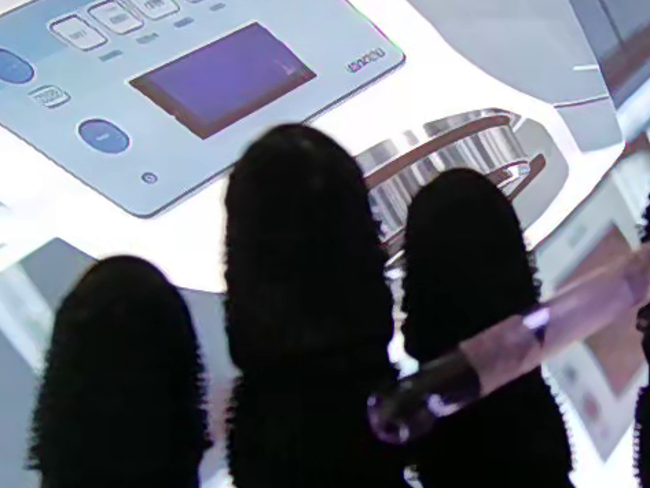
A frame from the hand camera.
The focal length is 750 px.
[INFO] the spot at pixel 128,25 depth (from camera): 62.7 cm.
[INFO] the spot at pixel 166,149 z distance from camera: 61.2 cm.
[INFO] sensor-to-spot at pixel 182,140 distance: 62.0 cm.
